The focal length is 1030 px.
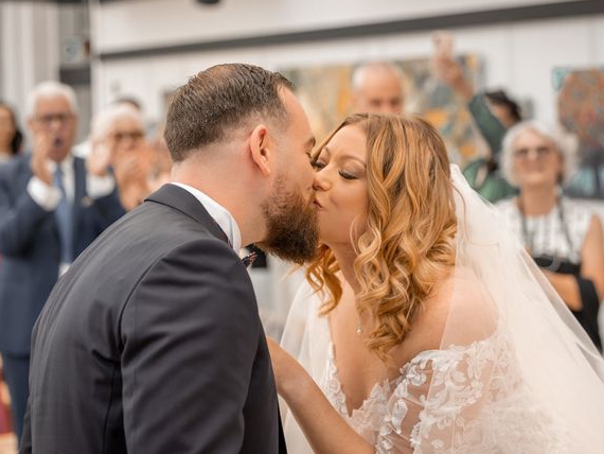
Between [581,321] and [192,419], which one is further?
[581,321]

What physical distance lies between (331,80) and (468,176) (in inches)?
105

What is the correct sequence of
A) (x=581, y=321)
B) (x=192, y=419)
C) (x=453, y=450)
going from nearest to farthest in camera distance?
(x=192, y=419), (x=453, y=450), (x=581, y=321)

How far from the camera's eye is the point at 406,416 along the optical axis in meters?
2.24

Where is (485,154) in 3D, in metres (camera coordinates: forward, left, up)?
(4.93, -0.88, 0.35)

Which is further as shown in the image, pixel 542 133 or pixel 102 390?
pixel 542 133

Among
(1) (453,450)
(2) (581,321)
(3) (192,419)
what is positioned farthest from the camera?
(2) (581,321)

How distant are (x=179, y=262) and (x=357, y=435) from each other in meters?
0.86

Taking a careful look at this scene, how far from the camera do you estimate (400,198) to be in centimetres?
231

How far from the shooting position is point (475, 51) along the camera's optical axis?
6.16 metres

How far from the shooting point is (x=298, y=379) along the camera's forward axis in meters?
2.15

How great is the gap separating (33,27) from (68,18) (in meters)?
0.41

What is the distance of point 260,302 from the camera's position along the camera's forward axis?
6045 mm

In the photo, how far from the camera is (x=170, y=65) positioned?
8.84 metres

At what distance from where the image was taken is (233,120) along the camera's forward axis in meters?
1.78

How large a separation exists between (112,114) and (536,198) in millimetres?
1893

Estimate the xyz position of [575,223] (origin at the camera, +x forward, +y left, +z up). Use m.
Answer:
(4.32, -1.15, 0.02)

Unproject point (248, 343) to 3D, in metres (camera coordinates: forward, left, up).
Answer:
(1.56, 0.08, -0.18)

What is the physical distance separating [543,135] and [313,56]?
3.21m

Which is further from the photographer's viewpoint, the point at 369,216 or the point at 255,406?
the point at 369,216

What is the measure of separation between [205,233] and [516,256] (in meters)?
1.17

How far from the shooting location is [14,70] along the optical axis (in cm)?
1123

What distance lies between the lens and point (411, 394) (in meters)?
2.24
